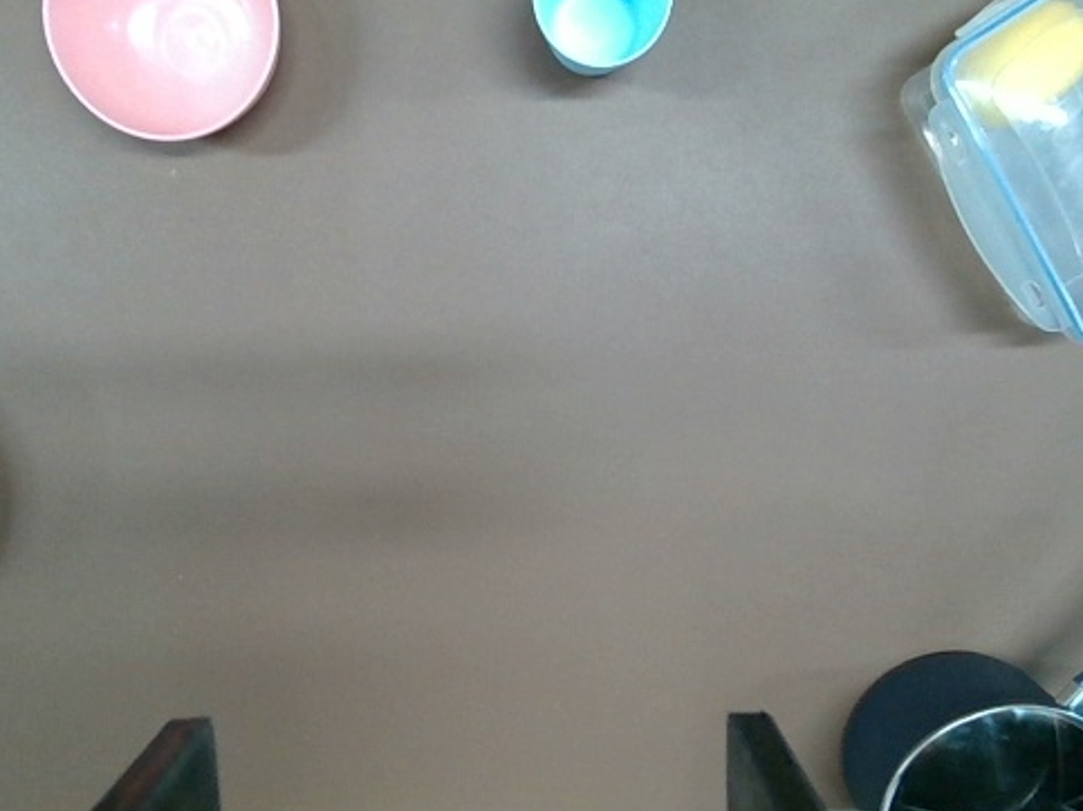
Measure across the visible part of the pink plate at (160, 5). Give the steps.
Physical size ~ 13.3 cm
Edges: (43, 16), (276, 16)
Apparent size = 276 - 43 = 233 px
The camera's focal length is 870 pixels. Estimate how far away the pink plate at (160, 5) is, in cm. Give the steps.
Distance = focal length * physical size / apparent size = 870 * 13.3 / 233 = 49.7 cm
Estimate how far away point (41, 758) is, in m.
0.638
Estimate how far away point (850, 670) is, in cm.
62.9
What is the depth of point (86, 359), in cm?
58.9
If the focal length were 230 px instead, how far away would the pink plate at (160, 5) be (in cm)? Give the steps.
Distance = focal length * physical size / apparent size = 230 * 13.3 / 233 = 13.1 cm
